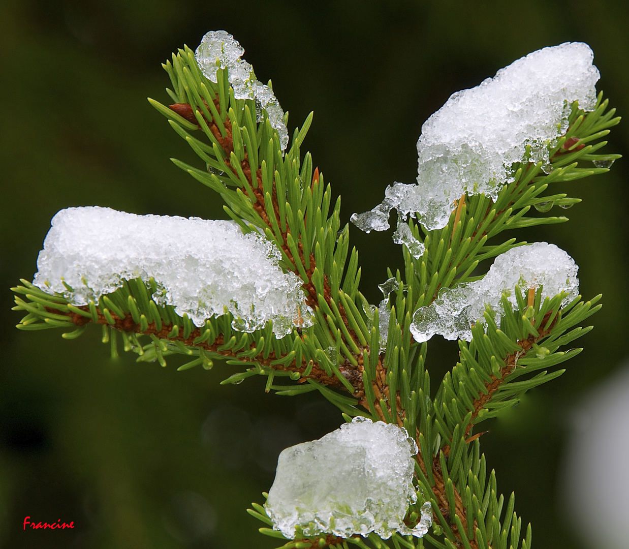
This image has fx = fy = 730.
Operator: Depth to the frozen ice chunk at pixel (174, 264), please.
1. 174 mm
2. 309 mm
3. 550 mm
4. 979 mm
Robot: 1. 174 mm
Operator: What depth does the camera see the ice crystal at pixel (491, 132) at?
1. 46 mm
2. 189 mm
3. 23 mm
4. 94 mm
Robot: 2. 189 mm
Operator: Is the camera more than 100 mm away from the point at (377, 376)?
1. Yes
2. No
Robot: 1. Yes
